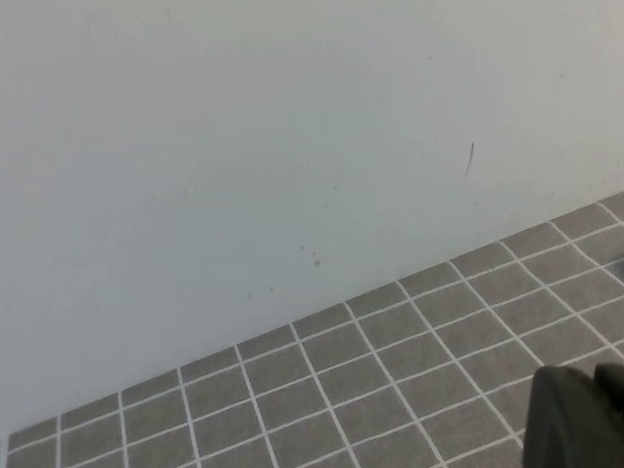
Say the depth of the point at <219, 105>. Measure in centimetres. 50.2 cm.
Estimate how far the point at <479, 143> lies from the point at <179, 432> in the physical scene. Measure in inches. 13.2 in.
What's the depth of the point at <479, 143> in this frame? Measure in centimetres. 60.0 cm.
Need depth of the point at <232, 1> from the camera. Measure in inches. 18.4 in.
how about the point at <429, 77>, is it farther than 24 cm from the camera Yes.
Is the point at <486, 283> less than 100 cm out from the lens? Yes.
